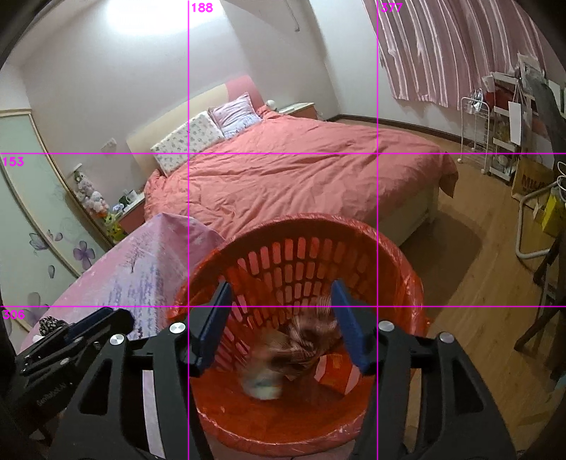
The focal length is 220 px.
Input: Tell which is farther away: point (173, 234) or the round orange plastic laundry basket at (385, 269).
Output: point (173, 234)
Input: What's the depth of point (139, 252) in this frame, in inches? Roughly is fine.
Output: 14 inches
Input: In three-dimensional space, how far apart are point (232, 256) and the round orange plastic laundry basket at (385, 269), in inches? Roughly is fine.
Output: 8 inches
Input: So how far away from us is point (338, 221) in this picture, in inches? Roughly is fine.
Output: 10 inches
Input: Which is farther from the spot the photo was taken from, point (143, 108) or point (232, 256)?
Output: point (143, 108)
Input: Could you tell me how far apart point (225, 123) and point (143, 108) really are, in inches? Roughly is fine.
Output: 35 inches
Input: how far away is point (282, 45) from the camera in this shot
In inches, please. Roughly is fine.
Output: 75 inches
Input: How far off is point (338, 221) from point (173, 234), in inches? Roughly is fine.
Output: 15 inches
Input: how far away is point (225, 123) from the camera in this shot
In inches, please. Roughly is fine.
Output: 74 inches
